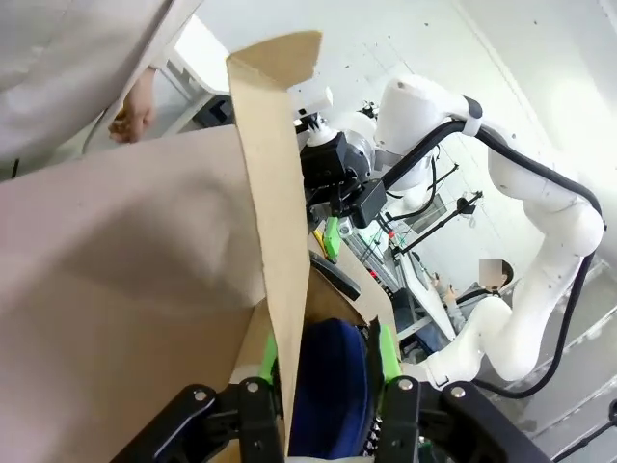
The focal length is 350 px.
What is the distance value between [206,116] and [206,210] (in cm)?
240.7

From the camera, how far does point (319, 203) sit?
0.390 metres

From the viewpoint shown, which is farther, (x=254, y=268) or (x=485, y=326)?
(x=485, y=326)

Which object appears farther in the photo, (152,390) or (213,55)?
(213,55)

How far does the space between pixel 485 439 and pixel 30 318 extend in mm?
242

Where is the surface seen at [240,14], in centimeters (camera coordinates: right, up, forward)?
(-53.6, 172.2, 229.6)

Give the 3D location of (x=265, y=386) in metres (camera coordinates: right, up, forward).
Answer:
(-0.014, -0.049, 0.107)

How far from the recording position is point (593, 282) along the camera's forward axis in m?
2.683

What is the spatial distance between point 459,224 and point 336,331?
10.970 ft

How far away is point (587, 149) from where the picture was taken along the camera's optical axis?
218.1cm

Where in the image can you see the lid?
(274,193)

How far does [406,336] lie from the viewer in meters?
2.019

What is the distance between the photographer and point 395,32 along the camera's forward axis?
2670 millimetres

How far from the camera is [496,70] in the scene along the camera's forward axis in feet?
8.796

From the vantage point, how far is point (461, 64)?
2.712 metres

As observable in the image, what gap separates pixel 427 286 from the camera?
228.1 cm

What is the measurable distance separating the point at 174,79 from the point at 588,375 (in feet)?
11.104

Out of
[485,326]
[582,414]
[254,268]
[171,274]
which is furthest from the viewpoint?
[582,414]
